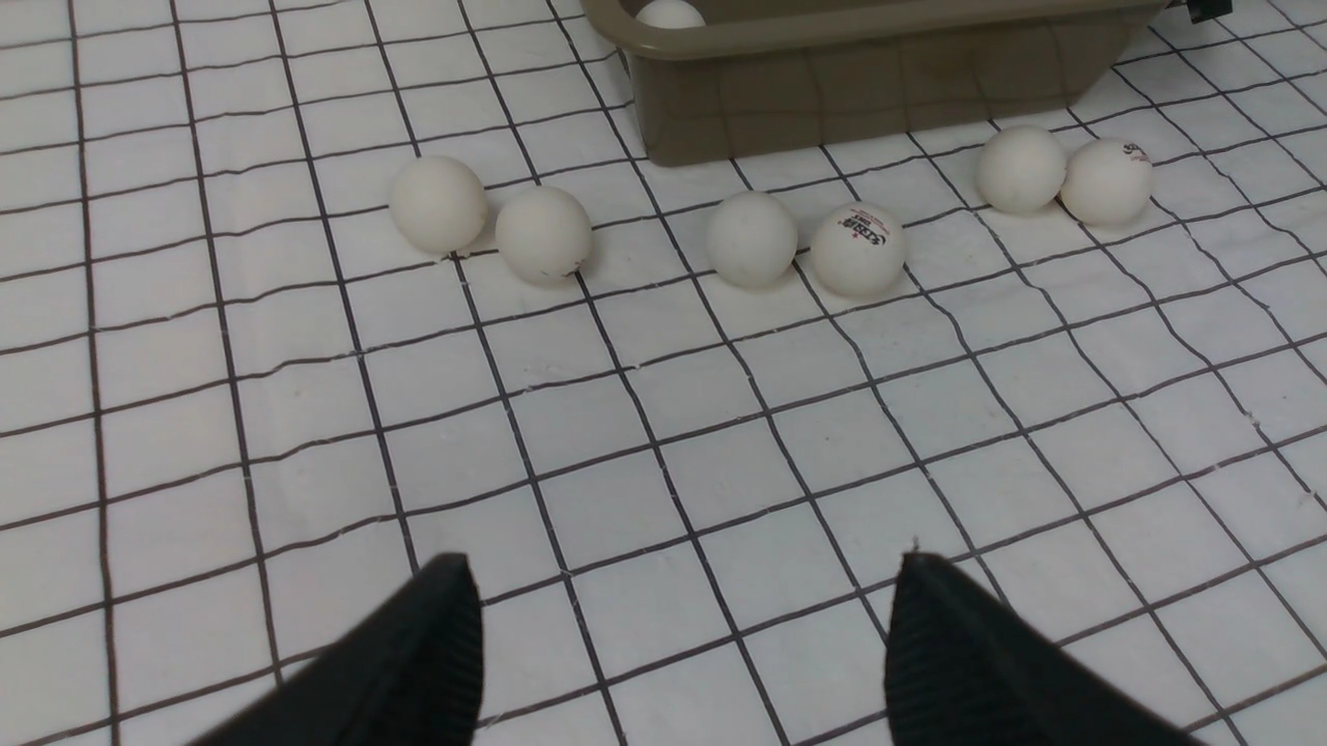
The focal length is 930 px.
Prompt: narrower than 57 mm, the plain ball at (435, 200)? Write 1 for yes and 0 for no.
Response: 1

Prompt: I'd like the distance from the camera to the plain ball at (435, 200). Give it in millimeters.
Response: Roughly 392 mm

